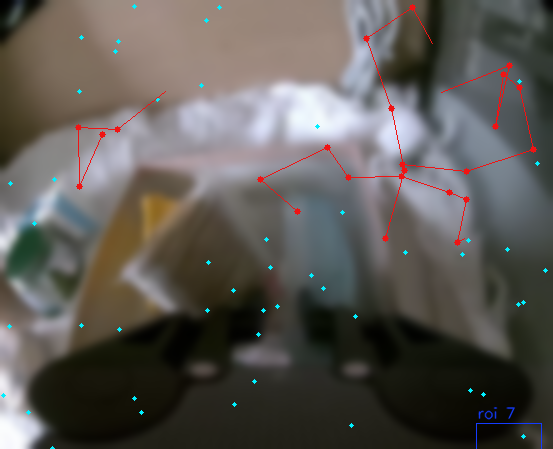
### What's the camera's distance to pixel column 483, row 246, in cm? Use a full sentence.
The depth of pixel column 483, row 246 is 12.6 centimeters.

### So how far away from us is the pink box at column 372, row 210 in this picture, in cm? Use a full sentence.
The range from the camera to the pink box at column 372, row 210 is 15.3 centimeters.

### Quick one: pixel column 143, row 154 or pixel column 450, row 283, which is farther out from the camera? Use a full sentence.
Comparing pixel column 143, row 154 and pixel column 450, row 283, the more distant object is pixel column 143, row 154.

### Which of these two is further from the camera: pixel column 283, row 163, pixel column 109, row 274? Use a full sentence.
Out of pixel column 283, row 163 and pixel column 109, row 274, the one further from the camera is pixel column 283, row 163.

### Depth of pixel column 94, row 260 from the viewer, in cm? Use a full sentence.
The distance between the lens and pixel column 94, row 260 is 14.8 centimeters.

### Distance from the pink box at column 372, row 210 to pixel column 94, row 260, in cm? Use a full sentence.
Measured point to point, pixel column 94, row 260 and the pink box at column 372, row 210 are 18.9 centimeters apart.

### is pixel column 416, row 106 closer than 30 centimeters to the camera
yes

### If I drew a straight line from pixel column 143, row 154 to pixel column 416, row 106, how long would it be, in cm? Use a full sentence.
Pixel column 143, row 154 and pixel column 416, row 106 are 27.9 centimeters apart.

